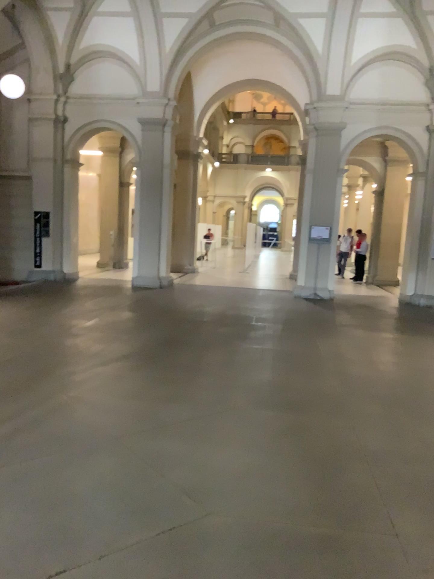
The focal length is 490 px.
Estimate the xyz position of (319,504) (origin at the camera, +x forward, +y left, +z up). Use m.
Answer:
(2.87, -0.60, -1.30)

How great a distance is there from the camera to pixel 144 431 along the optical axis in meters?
3.73

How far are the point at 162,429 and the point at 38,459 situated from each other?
0.95 metres

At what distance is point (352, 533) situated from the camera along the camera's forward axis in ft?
8.55

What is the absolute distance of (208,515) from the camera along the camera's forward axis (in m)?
2.70

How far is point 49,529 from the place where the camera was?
2.51 meters

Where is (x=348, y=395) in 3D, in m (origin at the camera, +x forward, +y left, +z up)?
(4.79, -1.30, -1.11)

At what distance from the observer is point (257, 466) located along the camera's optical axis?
330 cm

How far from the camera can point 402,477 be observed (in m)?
3.24

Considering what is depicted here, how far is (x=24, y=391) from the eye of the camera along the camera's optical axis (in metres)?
4.42

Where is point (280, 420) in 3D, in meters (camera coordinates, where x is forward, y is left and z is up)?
(4.10, -0.54, -1.16)

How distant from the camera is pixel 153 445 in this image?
11.5 feet

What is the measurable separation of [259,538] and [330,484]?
2.49 ft

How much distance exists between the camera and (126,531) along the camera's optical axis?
2.53 meters
